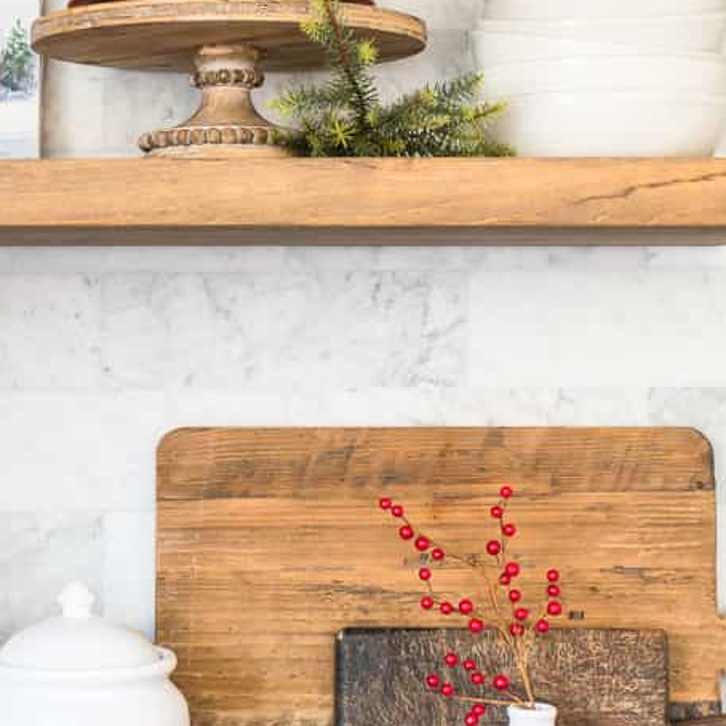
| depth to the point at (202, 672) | 2.23 meters. |
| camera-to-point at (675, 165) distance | 2.03 meters. |
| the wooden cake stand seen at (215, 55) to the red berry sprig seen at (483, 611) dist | 0.49 meters. |
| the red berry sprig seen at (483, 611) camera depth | 2.24 meters. |
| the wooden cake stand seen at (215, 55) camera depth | 2.11 meters. |
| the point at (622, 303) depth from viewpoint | 2.27 meters. |
